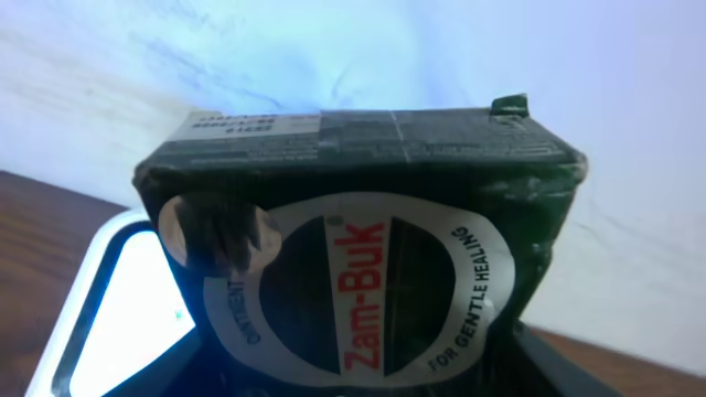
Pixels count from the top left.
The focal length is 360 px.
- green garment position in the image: Not in frame
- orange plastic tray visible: No
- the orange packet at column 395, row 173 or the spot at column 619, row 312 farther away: Not visible
